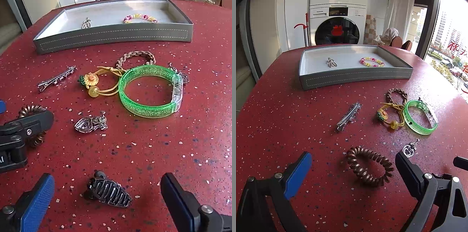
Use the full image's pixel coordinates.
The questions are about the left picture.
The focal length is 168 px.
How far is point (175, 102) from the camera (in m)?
0.153
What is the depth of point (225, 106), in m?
0.157
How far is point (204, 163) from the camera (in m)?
0.130
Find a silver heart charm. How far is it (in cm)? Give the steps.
Location: (90, 124)
Opposite edges: (74, 126), (106, 120)
Size in pixels = sqrt((106 - 74)**2 + (126 - 120)**2) = 33 px
Physical size ~ 3.4 cm
Distance from the camera = focal length * physical size / size in pixels = 168 * 3.4 / 33 = 17.3 cm
